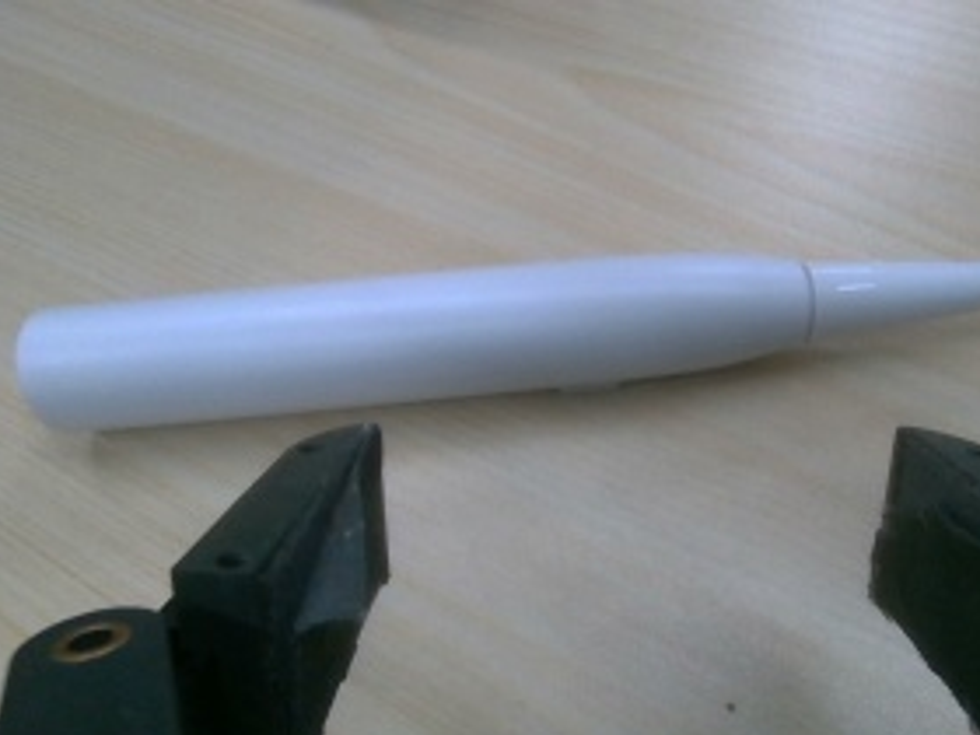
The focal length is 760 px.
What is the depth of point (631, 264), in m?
0.150
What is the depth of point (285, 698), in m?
0.067
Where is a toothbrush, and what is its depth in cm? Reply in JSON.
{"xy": [523, 330], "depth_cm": 14.5}
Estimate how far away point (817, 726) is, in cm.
12.7
